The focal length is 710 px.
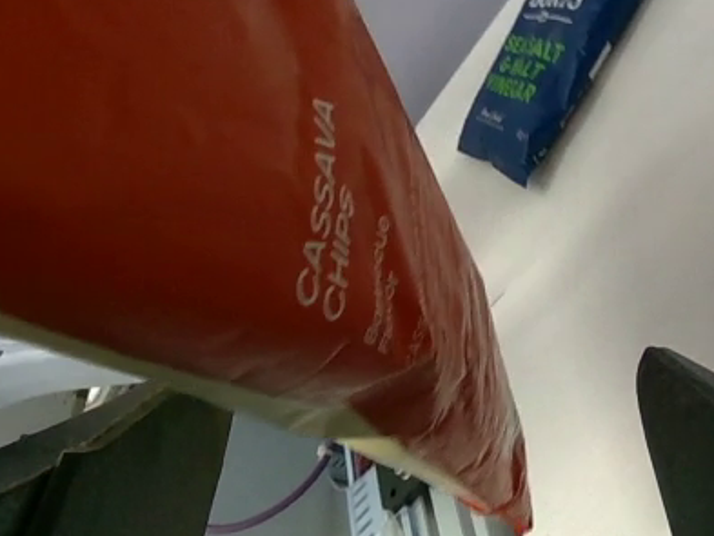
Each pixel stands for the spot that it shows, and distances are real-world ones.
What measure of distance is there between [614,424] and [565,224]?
0.466 feet

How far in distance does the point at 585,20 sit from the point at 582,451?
0.924 feet

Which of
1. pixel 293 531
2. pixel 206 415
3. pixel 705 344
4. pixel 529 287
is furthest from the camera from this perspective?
pixel 293 531

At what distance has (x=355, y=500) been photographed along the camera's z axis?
52.8 cm

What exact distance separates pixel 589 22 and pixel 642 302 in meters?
0.206

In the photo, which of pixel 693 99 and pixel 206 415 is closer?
pixel 206 415

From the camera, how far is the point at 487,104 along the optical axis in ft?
1.767

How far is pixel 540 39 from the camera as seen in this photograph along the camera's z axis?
0.500m

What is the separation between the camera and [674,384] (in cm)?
12.0

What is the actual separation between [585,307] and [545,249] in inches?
2.48

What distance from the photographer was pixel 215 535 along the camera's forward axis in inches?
29.32

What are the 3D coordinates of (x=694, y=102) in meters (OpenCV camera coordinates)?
(0.189, -0.093, 0.379)

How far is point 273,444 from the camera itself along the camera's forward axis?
708 millimetres

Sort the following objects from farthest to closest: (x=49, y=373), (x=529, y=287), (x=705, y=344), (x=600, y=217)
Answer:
(x=49, y=373) > (x=529, y=287) > (x=600, y=217) > (x=705, y=344)

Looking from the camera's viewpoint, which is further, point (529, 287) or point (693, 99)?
point (529, 287)

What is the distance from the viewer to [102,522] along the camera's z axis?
97mm

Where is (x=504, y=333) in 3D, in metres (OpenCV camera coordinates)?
(0.095, 0.042, 0.451)

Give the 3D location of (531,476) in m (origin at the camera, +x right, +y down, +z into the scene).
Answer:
(0.096, 0.115, 0.382)

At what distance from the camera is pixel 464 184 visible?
0.574 metres

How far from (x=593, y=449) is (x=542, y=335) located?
0.086m

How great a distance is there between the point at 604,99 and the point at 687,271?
0.161 meters

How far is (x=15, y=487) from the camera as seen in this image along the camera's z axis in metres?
0.082
